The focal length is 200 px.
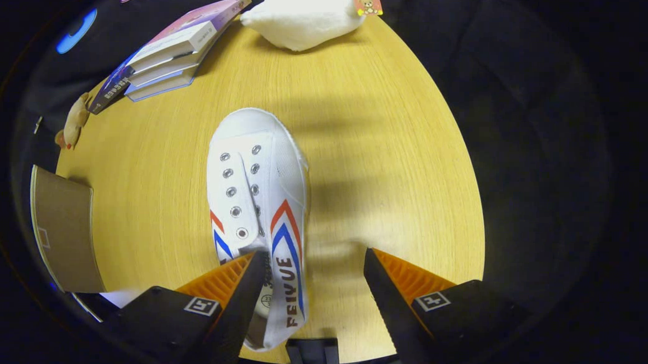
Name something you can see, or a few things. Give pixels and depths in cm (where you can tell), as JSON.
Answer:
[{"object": "white plush toy", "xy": [303, 13]}, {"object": "white canvas shoe", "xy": [259, 191], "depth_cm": 15.7}, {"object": "round table", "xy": [384, 148], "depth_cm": 20.4}]

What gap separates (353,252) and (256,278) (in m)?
0.090

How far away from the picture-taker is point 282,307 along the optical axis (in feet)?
0.403

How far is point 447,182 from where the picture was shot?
0.619 ft

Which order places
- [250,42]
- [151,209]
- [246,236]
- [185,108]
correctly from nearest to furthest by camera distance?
[246,236]
[151,209]
[185,108]
[250,42]

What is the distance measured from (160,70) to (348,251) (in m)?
0.387

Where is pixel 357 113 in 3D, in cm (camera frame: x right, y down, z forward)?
(3.9, -8.9, 22.0)

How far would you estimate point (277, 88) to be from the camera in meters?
0.236

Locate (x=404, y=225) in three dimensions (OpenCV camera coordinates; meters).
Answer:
(0.075, 0.047, 0.178)

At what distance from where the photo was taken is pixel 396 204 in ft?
0.607

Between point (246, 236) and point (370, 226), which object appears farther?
point (370, 226)

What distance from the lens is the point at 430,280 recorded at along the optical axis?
91 mm

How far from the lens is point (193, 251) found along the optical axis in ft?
0.581

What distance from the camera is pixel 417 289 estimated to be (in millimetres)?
84

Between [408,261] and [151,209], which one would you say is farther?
[151,209]

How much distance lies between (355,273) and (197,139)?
0.249 meters

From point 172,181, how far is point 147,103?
21.6 centimetres

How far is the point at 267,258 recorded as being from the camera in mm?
141
